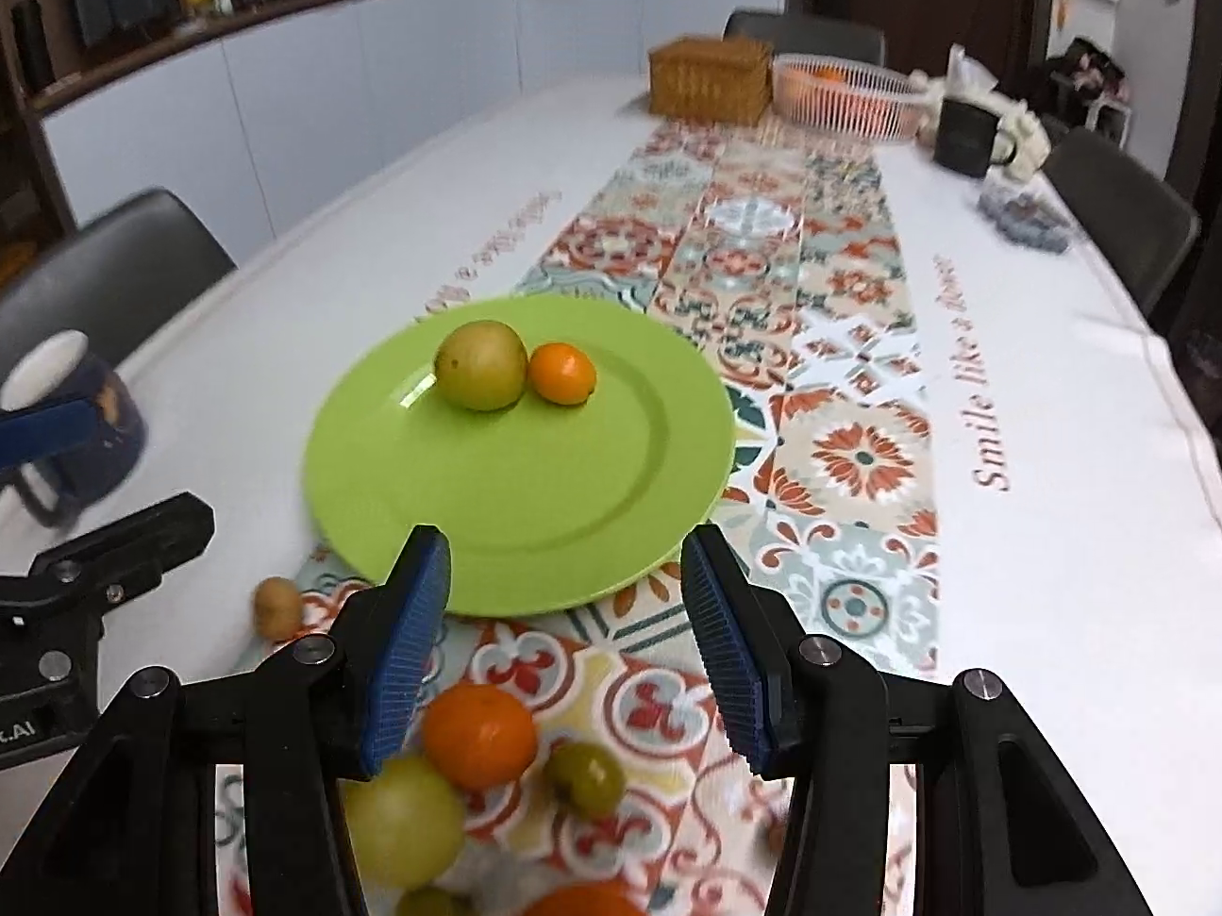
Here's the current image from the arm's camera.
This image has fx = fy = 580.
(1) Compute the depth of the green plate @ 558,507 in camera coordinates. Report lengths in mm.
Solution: 268 millimetres.
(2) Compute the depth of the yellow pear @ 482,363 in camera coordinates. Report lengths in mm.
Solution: 289 millimetres.
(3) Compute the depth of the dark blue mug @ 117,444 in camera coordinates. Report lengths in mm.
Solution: 287 millimetres.
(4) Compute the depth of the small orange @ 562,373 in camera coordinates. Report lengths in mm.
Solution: 302 millimetres.
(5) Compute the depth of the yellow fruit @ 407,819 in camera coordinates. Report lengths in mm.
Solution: 131 millimetres.
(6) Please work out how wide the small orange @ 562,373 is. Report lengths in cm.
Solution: 3.8 centimetres.
